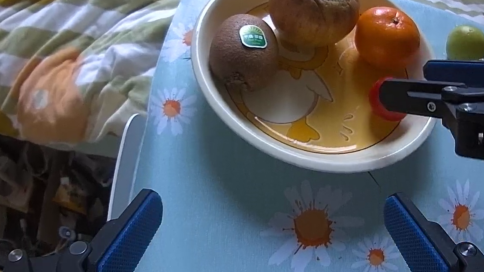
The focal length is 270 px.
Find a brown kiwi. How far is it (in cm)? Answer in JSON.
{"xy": [236, 64], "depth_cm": 16.5}
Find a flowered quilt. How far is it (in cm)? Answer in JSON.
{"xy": [51, 55], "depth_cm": 40.6}
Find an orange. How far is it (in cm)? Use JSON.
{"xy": [386, 35], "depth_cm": 18.2}
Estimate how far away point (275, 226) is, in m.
0.16
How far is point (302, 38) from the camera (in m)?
0.18
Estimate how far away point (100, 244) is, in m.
0.06
